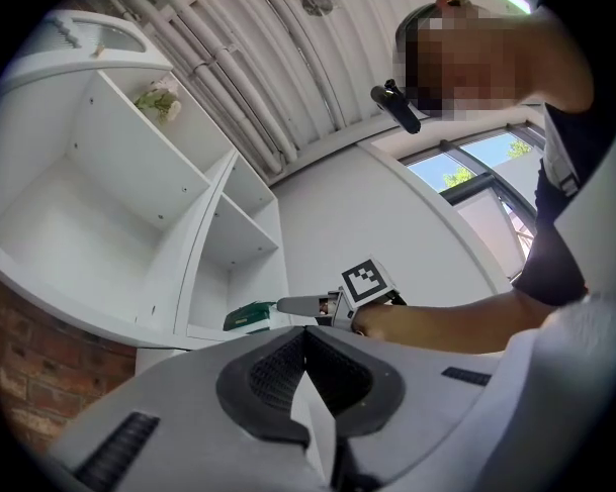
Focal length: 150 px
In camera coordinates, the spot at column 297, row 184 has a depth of 142 cm.
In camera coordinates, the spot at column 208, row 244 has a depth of 45 cm.
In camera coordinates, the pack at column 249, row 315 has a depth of 32 cm.
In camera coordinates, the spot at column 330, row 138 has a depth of 139 cm.
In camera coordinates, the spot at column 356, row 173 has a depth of 115 cm.
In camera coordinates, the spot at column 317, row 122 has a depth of 134 cm.
